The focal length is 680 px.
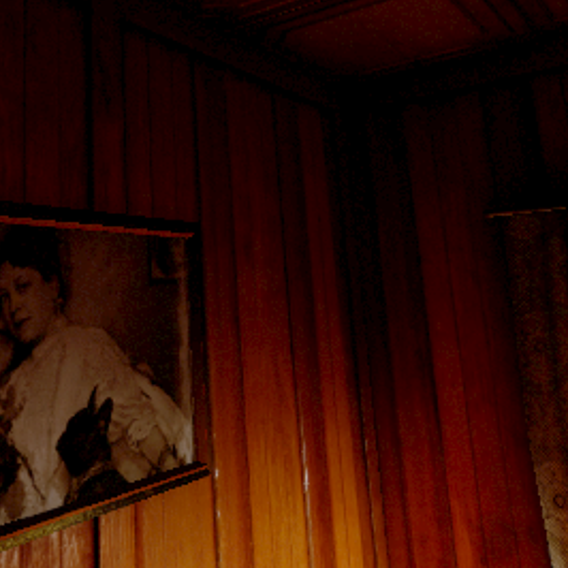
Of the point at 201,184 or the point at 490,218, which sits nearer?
the point at 201,184

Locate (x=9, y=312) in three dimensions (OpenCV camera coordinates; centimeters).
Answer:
(-54, 5, 132)

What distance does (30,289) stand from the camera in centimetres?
136

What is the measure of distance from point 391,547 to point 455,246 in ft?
3.61

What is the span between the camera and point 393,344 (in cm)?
273

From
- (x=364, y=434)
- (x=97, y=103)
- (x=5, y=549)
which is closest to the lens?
(x=5, y=549)

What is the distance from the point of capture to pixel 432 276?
2644 mm

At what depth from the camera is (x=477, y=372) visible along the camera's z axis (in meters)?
2.58

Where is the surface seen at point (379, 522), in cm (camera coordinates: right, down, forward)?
(31, 81, 273)

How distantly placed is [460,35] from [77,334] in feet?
5.34

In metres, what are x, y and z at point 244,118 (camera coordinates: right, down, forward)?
(-0.13, -0.53, 2.14)

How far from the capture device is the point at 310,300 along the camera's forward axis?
7.95 feet

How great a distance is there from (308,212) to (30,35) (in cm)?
128

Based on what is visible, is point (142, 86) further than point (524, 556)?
No

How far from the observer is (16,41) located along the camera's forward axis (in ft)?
4.43

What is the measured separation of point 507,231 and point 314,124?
0.76 metres

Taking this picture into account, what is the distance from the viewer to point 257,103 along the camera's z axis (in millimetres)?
2212

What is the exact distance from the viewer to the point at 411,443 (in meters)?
2.71

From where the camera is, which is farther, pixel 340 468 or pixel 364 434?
pixel 364 434

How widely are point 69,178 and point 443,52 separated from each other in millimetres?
1554

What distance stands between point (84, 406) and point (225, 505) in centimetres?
60

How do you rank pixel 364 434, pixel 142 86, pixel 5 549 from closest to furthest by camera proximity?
pixel 5 549 → pixel 142 86 → pixel 364 434

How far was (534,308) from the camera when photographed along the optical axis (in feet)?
7.79
